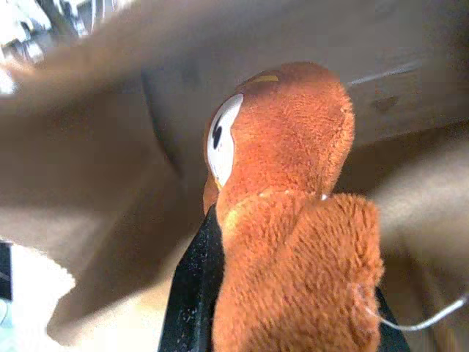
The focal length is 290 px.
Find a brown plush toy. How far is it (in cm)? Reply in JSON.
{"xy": [303, 265], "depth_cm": 5.4}
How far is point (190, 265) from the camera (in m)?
0.067
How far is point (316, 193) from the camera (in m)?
0.061
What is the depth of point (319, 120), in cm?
7.5
